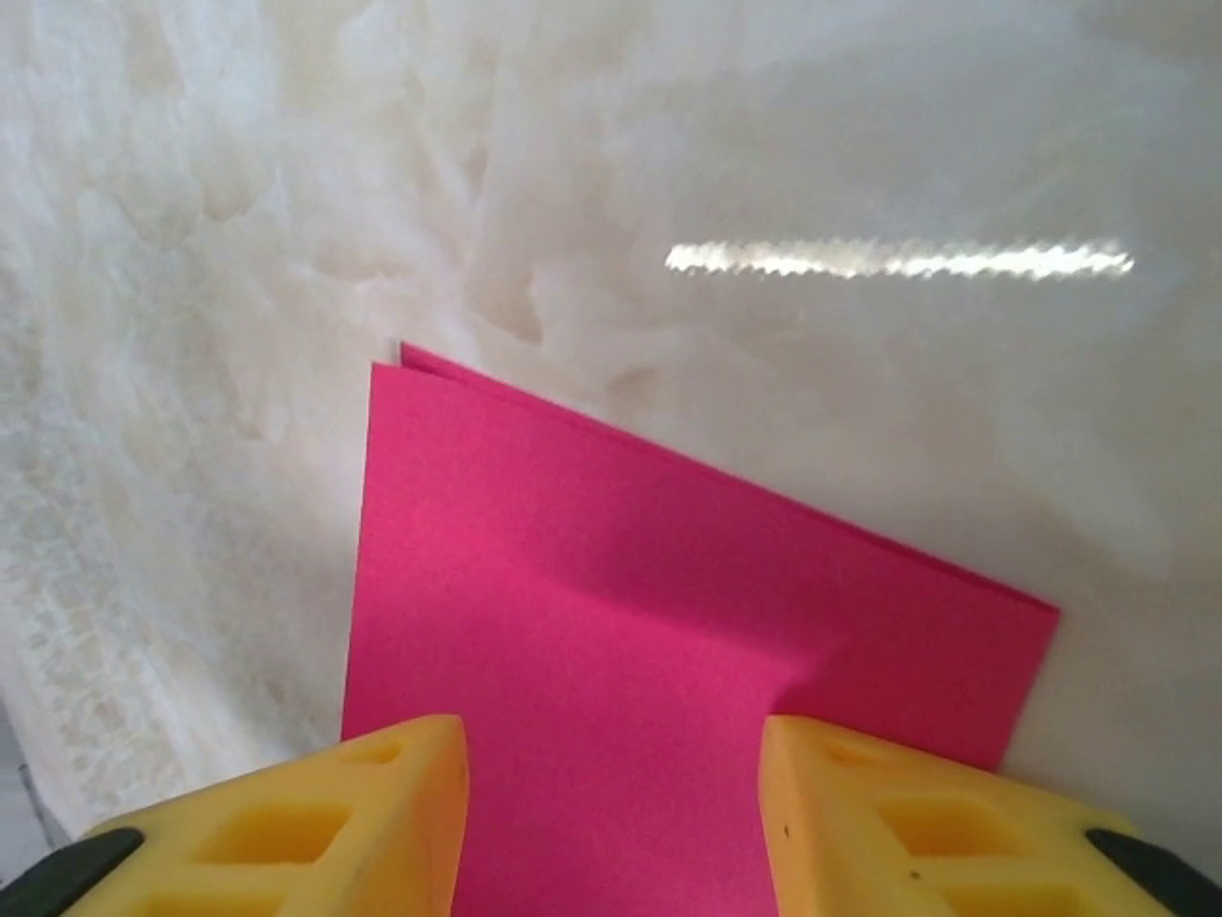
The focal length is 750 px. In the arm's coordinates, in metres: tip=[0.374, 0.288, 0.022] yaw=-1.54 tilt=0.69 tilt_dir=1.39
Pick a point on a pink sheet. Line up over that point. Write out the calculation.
Pink sheet: at (575, 587)
Going straight down, the gripper lands at: (660, 713)
Error right in the picture ≈ -0.014 m
Error up in the picture ≈ 0.014 m
Picture right, in the arm's axes = (cos(yaw), sin(yaw)) = (cos(-1.54), sin(-1.54)) = (0.031, -1.000)
Picture up, in the arm's axes = (-sin(yaw), cos(yaw)) = (1.000, 0.031)
Move = error right × picture right + error up × picture up = -0.014 × (0.031, -1.000) + 0.014 × (1.000, 0.031) = (0.014, 0.014) m
Goal = tip + move = (0.374, 0.288) + (0.014, 0.014) = (0.388, 0.302) m
Length of the move = √(0.014² + 0.014²) = 0.01980 m
Lined up to begin with (within 0.02 m)? 0.01980 < 0.02, so yes
